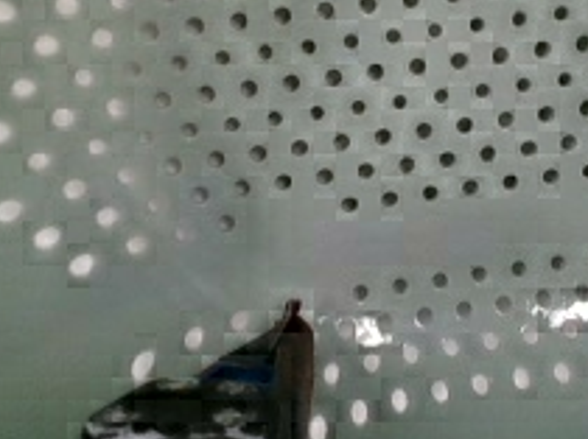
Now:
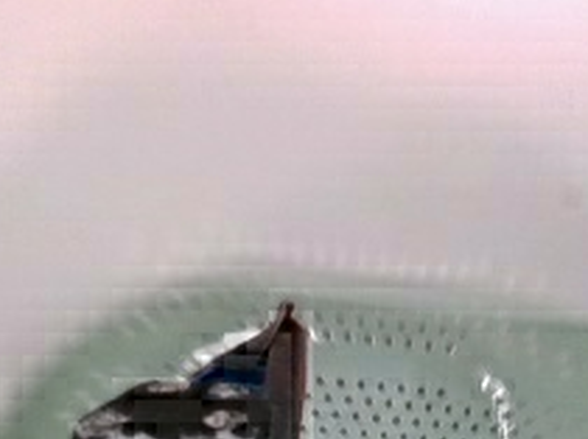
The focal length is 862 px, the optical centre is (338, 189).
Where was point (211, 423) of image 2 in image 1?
on the gripper
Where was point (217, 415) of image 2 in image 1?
on the gripper
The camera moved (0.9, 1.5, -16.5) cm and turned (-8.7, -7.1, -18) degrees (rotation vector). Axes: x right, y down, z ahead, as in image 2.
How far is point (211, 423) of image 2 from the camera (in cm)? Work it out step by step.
In image 1: it moves with the camera, so can't triangulate
Depth ≈ 11.4 cm
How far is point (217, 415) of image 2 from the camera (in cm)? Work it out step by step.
In image 1: it moves with the camera, so can't triangulate
Depth ≈ 11.7 cm
